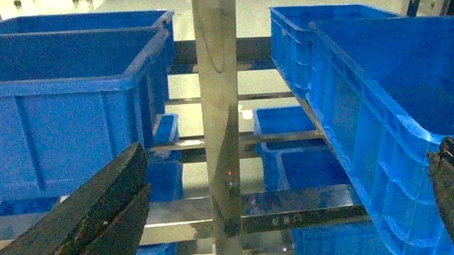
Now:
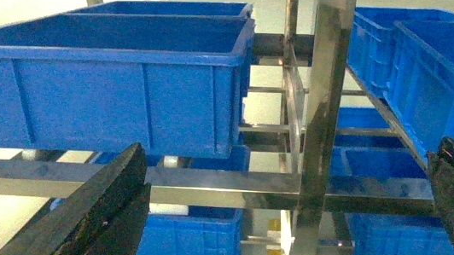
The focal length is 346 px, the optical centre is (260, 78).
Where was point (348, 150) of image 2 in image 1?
[284, 153]
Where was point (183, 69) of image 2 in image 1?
[66, 98]
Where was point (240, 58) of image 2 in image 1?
[133, 79]
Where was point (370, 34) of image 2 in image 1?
[291, 35]
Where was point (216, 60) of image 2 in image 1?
[106, 84]
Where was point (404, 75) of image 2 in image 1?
[321, 77]
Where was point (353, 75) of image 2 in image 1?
[282, 77]
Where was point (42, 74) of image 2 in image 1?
out of view
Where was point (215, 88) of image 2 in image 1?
[108, 115]
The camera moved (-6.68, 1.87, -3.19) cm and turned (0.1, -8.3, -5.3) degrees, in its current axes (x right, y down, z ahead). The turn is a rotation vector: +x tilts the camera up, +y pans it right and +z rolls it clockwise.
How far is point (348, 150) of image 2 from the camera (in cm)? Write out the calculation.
In image 1: (284, 153)
Lens distortion: small
Without the rotation = (284, 153) rotated by (-0.1, 8.3, 5.3) degrees = (328, 159)
Parallax in x = 328 - 348 = -20 px
Pixels from centre = 328 - 260 = 68 px
Depth = (focal length * move right - pixels from centre * move ahead) / parallax = (346 * (-6.68) - 68 * (-3.19)) / (-20) = (-2311.28 - (-216.92)) / (-20) = -2094.36 / (-20) = 104.7 cm
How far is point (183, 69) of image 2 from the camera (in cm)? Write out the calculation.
In image 1: (66, 98)
Lens distortion: small
Without the rotation = (66, 98) rotated by (-0.1, 8.3, 5.3) degrees = (126, 83)
Parallax in x = 126 - 183 = -57 px
Pixels from centre = 126 - 260 = -134 px
Depth = (focal length * move right - pixels from centre * move ahead) / parallax = (346 * (-6.68) - (-134) * (-3.19)) / (-57) = (-2311.28 - 427.46) / (-57) = -2738.74 / (-57) = 48.0 cm
